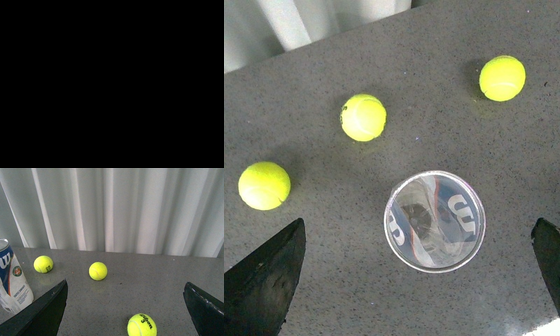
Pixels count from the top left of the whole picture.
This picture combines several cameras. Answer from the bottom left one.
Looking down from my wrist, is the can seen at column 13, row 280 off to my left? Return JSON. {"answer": true}
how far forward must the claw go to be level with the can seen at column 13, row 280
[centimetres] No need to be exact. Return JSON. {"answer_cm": 19}
